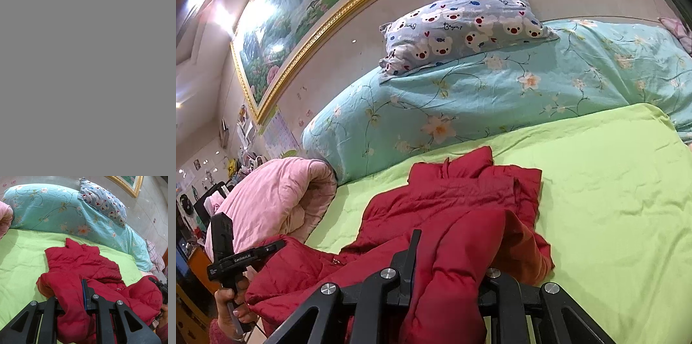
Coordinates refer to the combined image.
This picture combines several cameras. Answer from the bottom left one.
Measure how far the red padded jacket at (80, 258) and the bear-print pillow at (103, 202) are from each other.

Approx. 19.4 inches.

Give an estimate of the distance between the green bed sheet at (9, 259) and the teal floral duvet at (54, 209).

Approx. 16.0 inches.

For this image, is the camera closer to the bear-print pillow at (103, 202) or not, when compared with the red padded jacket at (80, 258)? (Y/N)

N.

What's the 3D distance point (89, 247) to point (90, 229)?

Approx. 6.0 inches.

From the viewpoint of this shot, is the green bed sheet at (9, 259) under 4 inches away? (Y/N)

N.

